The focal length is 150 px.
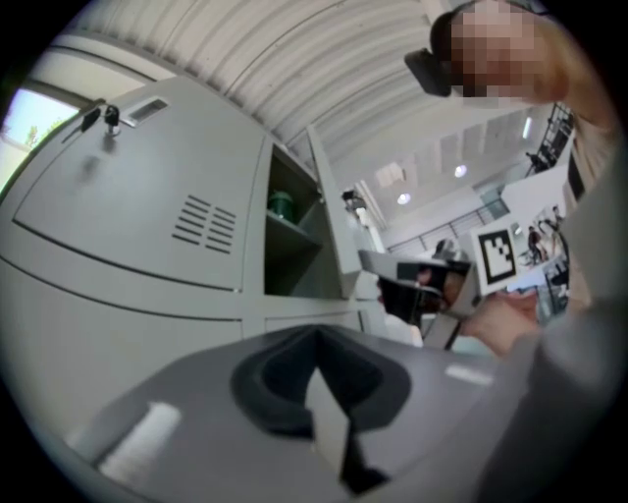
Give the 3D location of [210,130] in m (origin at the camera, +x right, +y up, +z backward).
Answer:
(-0.187, 0.217, -0.186)

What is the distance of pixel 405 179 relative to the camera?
438.0 centimetres

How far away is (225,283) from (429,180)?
7.038 meters

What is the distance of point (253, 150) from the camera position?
0.894ft

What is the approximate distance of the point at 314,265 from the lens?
0.481 metres

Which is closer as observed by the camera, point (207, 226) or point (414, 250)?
point (207, 226)

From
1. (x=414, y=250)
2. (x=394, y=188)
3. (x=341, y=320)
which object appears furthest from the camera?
(x=414, y=250)

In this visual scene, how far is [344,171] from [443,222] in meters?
6.480

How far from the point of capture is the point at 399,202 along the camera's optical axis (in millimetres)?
5740

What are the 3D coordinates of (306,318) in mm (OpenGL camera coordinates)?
(-13, -106, -220)

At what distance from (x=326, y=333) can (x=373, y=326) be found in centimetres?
42.3

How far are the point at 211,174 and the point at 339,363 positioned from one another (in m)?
0.258

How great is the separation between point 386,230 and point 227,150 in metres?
7.588

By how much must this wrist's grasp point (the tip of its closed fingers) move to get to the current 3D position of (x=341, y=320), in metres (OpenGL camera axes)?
(0.050, -0.096, -0.188)

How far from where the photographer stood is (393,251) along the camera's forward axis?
21.128ft

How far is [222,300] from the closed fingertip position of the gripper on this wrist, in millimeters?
106

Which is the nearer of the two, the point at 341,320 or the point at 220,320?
the point at 220,320

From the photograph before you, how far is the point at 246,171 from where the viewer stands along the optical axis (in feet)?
0.768

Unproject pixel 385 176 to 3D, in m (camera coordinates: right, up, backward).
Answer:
(2.438, 2.629, -4.556)

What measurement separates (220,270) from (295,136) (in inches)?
61.17

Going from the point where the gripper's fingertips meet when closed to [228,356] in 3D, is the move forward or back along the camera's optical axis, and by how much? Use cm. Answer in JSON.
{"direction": "back", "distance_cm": 5.5}

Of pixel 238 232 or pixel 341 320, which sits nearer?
pixel 238 232

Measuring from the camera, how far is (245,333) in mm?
137

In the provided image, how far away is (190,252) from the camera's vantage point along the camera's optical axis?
0.403ft

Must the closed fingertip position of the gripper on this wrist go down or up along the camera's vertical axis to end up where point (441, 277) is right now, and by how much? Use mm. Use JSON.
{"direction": "up", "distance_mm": 25}

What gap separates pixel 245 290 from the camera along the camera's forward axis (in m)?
0.159

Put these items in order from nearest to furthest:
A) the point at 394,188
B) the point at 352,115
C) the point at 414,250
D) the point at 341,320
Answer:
1. the point at 341,320
2. the point at 352,115
3. the point at 394,188
4. the point at 414,250
